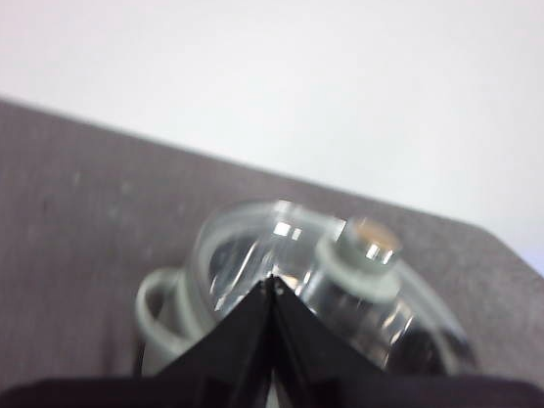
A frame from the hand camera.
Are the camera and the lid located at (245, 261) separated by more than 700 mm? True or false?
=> false
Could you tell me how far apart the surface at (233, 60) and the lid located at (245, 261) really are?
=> 483 mm
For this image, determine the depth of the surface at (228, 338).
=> 93 mm
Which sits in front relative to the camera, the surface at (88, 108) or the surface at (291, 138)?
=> the surface at (88, 108)
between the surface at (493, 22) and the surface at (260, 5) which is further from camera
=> the surface at (493, 22)
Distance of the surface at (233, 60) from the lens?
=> 776 mm
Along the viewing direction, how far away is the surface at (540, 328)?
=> 783 mm
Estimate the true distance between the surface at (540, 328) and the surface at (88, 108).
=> 868 mm
